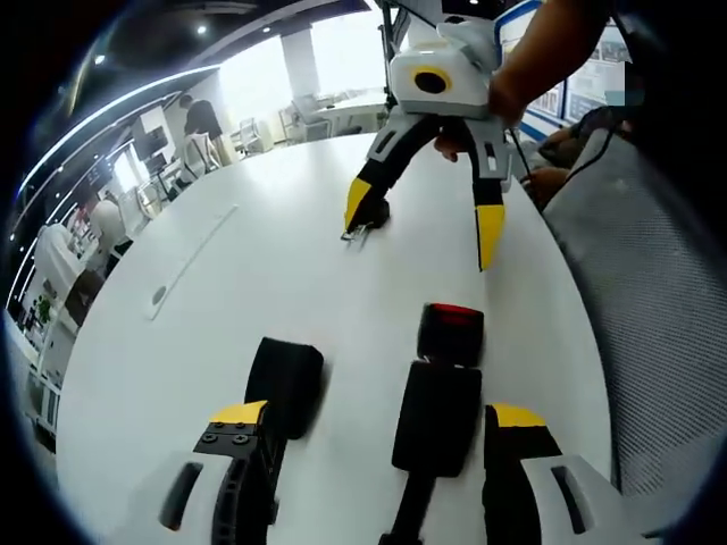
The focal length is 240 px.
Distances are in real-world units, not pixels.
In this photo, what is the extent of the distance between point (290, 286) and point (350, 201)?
4.41 inches

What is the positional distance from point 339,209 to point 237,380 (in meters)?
0.262

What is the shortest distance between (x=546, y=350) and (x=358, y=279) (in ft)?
0.635

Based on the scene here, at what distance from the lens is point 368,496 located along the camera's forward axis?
119 millimetres

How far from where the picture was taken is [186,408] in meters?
0.165

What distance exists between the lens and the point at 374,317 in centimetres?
21.2

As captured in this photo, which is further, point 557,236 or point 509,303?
point 557,236

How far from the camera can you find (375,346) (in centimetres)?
19.4

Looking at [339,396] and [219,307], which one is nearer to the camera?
[339,396]

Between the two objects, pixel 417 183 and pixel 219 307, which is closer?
pixel 219 307

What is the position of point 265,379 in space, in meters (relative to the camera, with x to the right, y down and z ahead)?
(-0.079, 0.065, 0.154)

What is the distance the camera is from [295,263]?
0.272 meters

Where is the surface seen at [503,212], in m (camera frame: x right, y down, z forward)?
(0.097, -0.058, 0.155)

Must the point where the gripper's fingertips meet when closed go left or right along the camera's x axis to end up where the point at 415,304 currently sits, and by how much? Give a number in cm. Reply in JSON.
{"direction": "right", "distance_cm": 3.4}

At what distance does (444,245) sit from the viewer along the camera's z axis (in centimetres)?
26.0

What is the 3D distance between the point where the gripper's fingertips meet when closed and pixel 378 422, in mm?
53

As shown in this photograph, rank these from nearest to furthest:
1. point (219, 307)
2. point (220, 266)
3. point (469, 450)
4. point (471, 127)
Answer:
point (469, 450)
point (471, 127)
point (219, 307)
point (220, 266)

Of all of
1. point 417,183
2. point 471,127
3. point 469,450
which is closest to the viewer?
point 469,450

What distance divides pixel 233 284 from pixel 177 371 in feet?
0.428

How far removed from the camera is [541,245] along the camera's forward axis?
0.800 feet

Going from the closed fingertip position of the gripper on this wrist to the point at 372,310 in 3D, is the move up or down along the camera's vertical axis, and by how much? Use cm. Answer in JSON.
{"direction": "up", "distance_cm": 4.1}

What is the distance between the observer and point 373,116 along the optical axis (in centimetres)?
198.8

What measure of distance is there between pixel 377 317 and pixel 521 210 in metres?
0.270

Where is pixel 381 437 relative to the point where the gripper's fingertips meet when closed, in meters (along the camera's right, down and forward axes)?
(0.001, 0.045, 0.031)

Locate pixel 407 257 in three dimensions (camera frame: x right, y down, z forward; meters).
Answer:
(0.035, -0.036, 0.254)

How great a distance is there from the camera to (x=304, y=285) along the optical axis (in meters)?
0.248

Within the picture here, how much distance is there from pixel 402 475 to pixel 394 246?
0.735 feet
